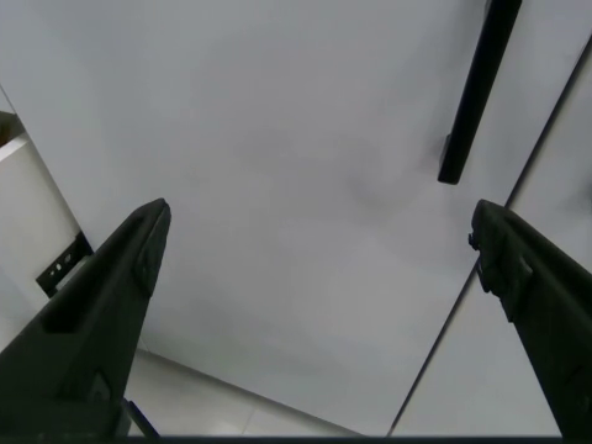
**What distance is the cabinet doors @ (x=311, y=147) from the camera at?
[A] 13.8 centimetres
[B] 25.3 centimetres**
B

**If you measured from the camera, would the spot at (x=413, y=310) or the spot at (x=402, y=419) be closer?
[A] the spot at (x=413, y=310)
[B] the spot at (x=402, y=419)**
A

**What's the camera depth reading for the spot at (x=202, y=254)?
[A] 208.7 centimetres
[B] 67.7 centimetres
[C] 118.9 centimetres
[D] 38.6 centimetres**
D

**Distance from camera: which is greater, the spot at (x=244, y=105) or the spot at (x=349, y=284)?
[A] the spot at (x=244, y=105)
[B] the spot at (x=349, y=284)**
B

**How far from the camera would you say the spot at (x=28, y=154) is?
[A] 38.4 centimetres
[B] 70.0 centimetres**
A

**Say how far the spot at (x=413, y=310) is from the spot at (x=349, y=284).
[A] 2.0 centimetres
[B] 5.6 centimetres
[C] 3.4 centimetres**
B

